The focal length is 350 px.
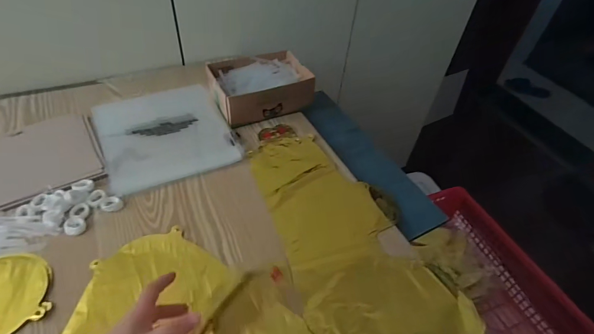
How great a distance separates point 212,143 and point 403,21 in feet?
3.584

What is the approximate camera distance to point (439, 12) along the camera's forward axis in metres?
1.264

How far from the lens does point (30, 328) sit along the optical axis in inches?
15.81

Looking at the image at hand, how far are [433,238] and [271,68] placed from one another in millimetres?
633

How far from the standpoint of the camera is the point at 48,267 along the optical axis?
44.7 centimetres

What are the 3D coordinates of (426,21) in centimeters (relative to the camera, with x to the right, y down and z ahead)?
(48.9, -54.9, 131.6)

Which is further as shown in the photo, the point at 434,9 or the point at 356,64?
the point at 356,64

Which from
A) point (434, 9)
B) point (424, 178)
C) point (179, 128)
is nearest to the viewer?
point (179, 128)

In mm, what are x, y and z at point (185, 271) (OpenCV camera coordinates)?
(-148, 138, 461)

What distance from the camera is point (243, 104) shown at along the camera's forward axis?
652 mm

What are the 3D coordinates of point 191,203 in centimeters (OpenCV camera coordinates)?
(-16.3, 5.7, 53.8)

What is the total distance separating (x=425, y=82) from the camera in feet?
4.630

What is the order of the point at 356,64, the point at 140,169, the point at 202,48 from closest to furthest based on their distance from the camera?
the point at 140,169, the point at 202,48, the point at 356,64

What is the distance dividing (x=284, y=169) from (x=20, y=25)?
0.587 meters

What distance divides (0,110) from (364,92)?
1.317 m

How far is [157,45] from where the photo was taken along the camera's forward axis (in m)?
0.777

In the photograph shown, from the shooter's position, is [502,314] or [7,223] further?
[502,314]

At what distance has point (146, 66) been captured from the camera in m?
0.798

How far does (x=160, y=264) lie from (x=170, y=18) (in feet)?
1.756

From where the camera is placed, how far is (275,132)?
0.667m

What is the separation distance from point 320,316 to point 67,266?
332 mm

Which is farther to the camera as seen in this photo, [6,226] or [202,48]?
[202,48]

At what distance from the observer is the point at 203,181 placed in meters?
0.573
